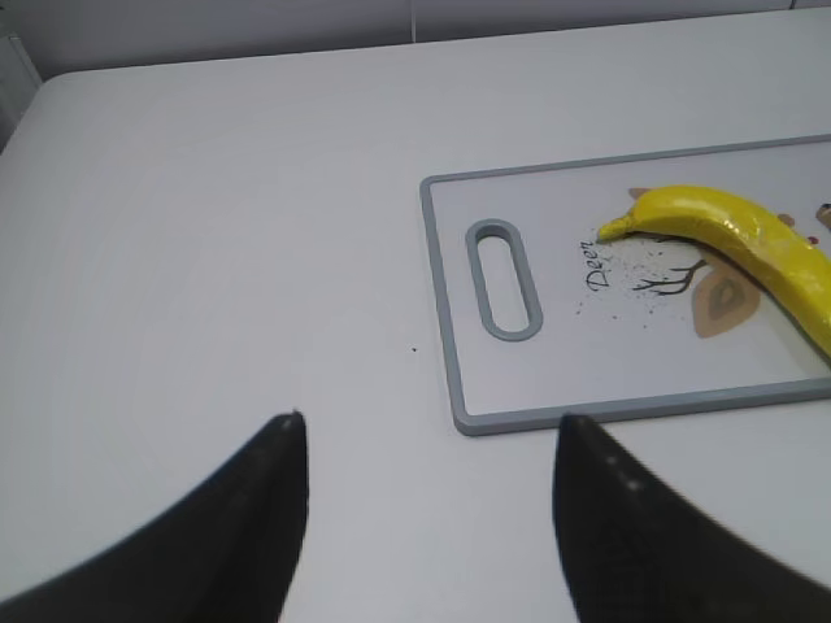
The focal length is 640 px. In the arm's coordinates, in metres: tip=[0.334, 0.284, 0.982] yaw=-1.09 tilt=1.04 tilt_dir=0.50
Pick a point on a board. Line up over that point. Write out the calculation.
Board: pixel (453, 323)
Spot straight below the gripper: below the picture
Error right in the picture ≈ 0.011 m
Error up in the picture ≈ 0.200 m
Picture right, in the arm's axes = (cos(yaw), sin(yaw)) = (cos(-1.09), sin(-1.09)) = (0.462, -0.887)
Picture up, in the arm's axes = (-sin(yaw), cos(yaw)) = (0.887, 0.462)
Move = error right × picture right + error up × picture up = 0.011 × (0.462, -0.887) + 0.200 × (0.887, 0.462) = (0.182, 0.083) m
New position = tip + move = (0.334, 0.284) + (0.182, 0.083) = (0.516, 0.367) m
Distance to move = √(0.182² + 0.083²) = 0.200 m
Lined up already (within 0.02 m)? 0.200 ≥ 0.02, so no
